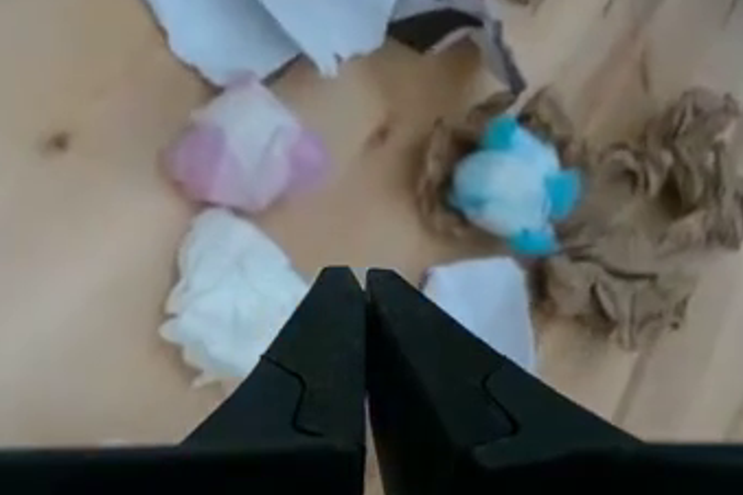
If the small pink wad located at x=246, y=156 were pushed to the left in the image, would it end up nearer the photo's centre?
no

To move the white crumpled tissue located at x=235, y=296 away from the middle of the image, do I slide it left or right?
left

